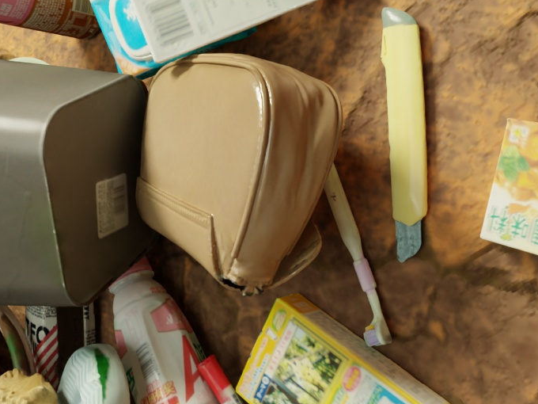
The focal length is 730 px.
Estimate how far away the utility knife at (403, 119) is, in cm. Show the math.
Edges: (395, 8), (412, 257)
Physical size across the view ≈ 17.1 cm
Size in pixels = sqrt((412 - 395)^2 + (257 - 8)^2) = 250 px
Distance from the camera = focal length * physical size / size in pixels = 730 * 17.1 / 250 = 49.9 cm
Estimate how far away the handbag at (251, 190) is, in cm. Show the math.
Edges: (243, 54), (243, 294)
Physical size across the view ≈ 17.0 cm
Size in pixels = 294 - 54 = 240 px
Distance from the camera = focal length * physical size / size in pixels = 730 * 17.0 / 240 = 51.7 cm
